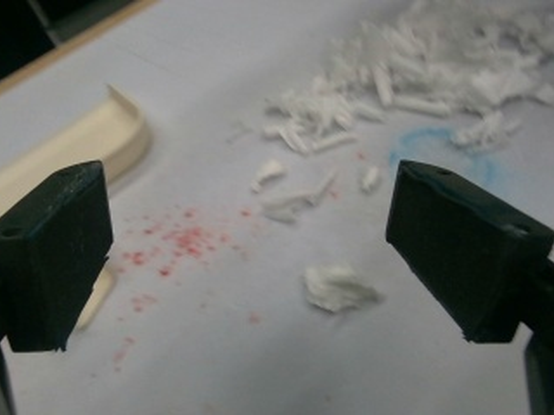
<question>Find the true width of the stray scrap. Round it.</question>
<answer>0.03 m.</answer>
